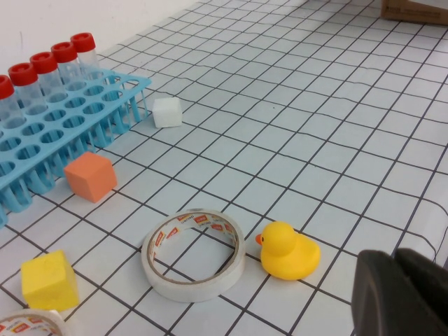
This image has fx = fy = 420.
[request] Before I do anything, I need to know how wide the yellow duck at (287,250) is. In cm, please. A rough figure will do. Just the number.
[reply] 5
[request] Along the viewing direction, how far away is the yellow duck at (287,250) (cm)? A rough figure will do. Just the number.
[reply] 36
